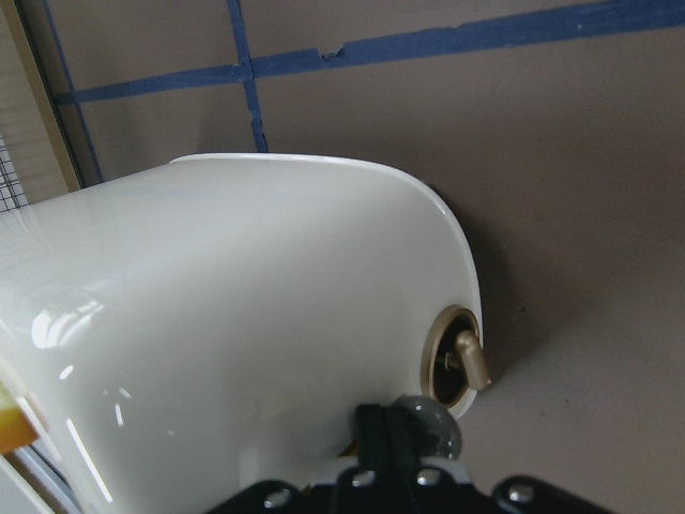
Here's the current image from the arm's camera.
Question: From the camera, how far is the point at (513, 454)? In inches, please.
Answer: 9.6 in

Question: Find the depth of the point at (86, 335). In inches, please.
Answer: 4.8 in

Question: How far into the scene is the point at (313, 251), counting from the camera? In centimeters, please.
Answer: 15.8 cm

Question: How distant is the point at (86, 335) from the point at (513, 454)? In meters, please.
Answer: 0.206 m

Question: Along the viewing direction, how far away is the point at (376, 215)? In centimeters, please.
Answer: 17.9 cm

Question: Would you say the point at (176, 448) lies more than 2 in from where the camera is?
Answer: Yes

